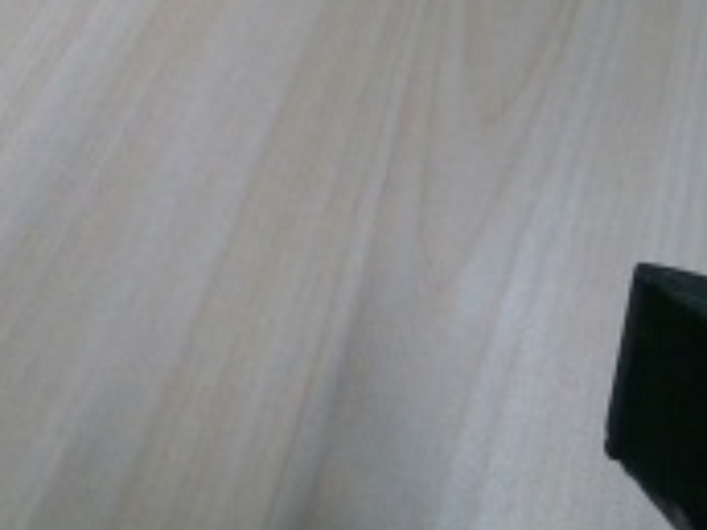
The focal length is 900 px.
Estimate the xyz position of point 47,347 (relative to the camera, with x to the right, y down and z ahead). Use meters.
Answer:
(-0.049, 0.013, 0.138)

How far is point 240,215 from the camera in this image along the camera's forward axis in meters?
0.158

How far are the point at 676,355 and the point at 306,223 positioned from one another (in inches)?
3.20

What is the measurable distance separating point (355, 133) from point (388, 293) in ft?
0.110

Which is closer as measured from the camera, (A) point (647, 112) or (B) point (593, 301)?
(B) point (593, 301)

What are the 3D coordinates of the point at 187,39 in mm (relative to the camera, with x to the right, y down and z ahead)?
(-33, -44, 172)

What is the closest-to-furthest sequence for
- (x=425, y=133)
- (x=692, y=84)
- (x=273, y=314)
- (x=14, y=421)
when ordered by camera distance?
(x=14, y=421) → (x=273, y=314) → (x=425, y=133) → (x=692, y=84)

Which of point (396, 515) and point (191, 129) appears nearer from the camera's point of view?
point (396, 515)

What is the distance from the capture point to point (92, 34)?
167 millimetres

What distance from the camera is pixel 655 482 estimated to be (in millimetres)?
96

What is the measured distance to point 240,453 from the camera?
139 millimetres

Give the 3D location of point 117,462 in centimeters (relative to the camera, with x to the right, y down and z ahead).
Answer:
(-3.6, 3.0, 13.3)

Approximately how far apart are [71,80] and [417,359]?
0.266ft

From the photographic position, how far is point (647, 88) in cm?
19.9

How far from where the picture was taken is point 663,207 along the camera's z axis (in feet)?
0.605

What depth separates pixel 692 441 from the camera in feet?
0.296

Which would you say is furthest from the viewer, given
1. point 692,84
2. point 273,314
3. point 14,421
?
point 692,84

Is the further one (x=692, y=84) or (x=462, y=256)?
(x=692, y=84)

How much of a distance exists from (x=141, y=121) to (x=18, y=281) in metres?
0.039

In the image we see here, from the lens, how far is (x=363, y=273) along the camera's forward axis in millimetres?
160

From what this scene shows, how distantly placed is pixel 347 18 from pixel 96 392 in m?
0.095

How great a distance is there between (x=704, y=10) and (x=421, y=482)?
0.435ft

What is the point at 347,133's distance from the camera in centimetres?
17.3
